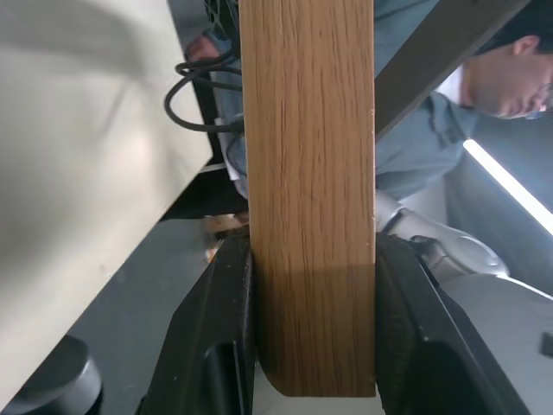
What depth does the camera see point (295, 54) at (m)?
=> The camera is 0.075 m from point (295, 54).
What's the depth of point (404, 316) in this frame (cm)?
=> Looks like 6.0 cm.
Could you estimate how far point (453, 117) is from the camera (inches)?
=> Approximately 34.2 in.
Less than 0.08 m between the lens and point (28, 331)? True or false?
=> false
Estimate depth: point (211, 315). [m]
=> Roughly 0.061 m.
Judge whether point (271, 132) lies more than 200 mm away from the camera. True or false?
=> false
